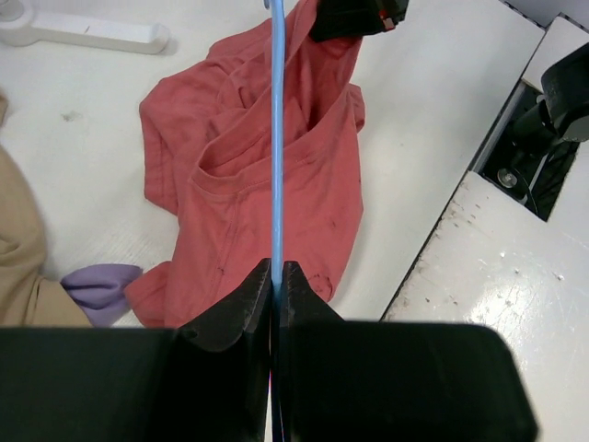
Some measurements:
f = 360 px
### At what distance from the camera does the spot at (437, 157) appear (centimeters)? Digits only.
49.7

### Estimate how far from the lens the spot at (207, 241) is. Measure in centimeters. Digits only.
34.6

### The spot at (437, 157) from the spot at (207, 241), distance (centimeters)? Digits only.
33.9

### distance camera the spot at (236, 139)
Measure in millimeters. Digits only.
354

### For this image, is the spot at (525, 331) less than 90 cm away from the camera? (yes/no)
Yes.

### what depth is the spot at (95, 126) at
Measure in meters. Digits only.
0.429

